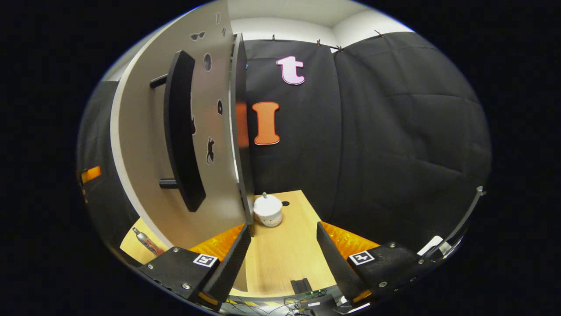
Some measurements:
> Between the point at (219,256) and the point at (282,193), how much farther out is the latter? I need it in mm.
876 mm
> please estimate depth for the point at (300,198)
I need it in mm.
863 mm
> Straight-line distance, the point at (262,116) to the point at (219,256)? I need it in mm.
833 mm
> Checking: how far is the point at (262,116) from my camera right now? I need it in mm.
808 mm
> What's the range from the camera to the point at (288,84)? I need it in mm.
780 mm
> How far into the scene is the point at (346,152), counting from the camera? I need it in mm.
911 mm
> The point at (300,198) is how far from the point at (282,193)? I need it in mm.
145 mm
